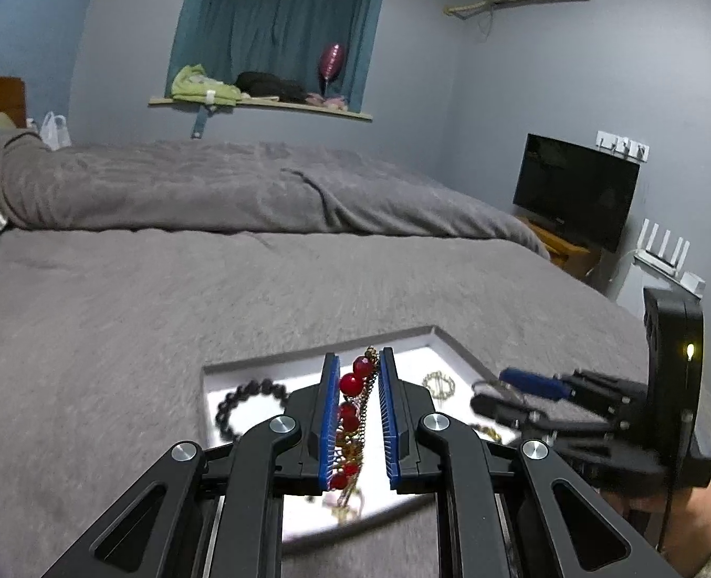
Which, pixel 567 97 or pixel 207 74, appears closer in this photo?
pixel 567 97

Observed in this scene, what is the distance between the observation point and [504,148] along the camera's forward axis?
75.95 inches

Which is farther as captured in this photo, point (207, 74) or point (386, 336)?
point (207, 74)

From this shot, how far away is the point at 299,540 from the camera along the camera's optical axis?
0.545ft

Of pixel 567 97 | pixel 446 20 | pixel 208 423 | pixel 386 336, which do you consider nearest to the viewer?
pixel 208 423

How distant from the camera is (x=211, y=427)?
0.836ft

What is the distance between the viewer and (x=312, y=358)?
0.35 meters

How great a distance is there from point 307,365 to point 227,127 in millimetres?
2105

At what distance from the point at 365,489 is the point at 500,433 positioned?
6.13 inches

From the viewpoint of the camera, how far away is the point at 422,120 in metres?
2.38

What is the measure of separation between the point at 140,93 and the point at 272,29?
1285 mm

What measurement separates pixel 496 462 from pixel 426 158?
280.3 cm

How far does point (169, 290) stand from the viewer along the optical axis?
45.2 cm

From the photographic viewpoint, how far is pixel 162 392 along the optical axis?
0.28 metres

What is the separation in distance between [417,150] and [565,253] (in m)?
1.64

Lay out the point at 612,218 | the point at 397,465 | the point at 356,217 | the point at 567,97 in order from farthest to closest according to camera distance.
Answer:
the point at 567,97
the point at 612,218
the point at 356,217
the point at 397,465

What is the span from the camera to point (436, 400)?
0.34 m

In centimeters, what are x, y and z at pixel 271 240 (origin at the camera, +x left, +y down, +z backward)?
(18.4, -10.6, -68.7)

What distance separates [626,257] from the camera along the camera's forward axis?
3.642 ft

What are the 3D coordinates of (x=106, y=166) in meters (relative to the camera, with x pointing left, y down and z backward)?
(0.763, -0.369, -0.720)

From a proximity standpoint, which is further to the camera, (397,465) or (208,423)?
(208,423)

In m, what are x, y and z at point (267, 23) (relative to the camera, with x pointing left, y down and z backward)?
(0.761, -2.244, -1.993)

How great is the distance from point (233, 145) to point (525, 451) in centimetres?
127.9
